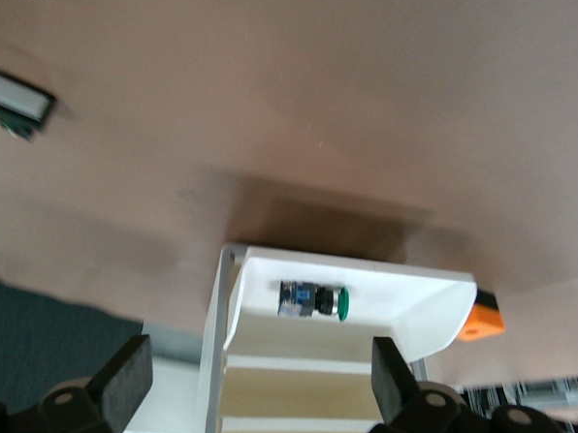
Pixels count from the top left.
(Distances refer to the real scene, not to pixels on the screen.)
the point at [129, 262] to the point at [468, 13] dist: 55 cm
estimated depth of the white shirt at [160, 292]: not in the image
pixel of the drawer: [399, 298]
